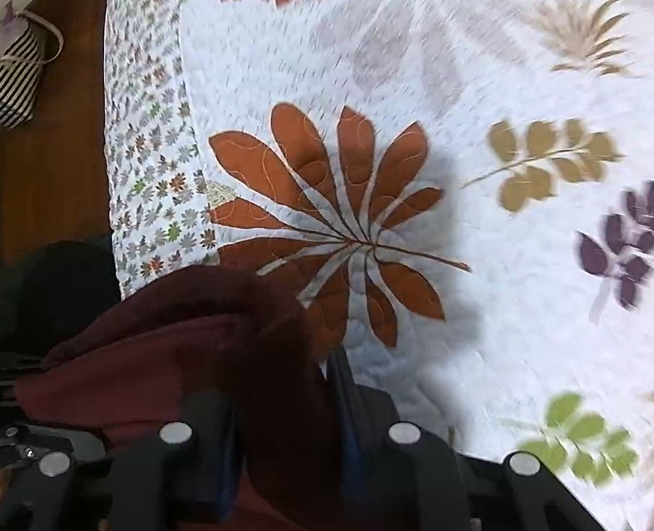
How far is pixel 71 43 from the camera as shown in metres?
0.986

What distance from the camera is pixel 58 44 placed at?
39.37 inches

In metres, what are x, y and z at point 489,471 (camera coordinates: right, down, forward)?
(0.037, 0.045, 0.074)

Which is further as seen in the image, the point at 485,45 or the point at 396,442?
the point at 485,45

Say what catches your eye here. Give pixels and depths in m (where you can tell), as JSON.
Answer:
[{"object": "white floral quilt", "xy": [483, 95], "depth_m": 0.226}, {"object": "pants", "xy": [222, 355]}, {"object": "striped bag", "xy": [8, 76], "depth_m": 0.865}]

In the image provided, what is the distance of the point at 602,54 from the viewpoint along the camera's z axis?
0.672ft

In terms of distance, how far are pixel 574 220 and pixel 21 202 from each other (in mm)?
1458

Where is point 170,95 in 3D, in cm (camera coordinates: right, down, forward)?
(-12.0, -13.5, 27.5)

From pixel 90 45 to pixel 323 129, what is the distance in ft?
3.930

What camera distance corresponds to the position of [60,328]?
0.298m

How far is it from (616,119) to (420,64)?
14.4 centimetres

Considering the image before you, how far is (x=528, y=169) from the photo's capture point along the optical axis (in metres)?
0.220

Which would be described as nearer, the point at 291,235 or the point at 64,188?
the point at 291,235

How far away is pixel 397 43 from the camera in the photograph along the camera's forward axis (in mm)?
236

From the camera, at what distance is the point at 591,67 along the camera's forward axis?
20.8 centimetres

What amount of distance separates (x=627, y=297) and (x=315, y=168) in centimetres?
22.6

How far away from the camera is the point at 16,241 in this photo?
105.4 centimetres

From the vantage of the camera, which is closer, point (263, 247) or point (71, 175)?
point (263, 247)
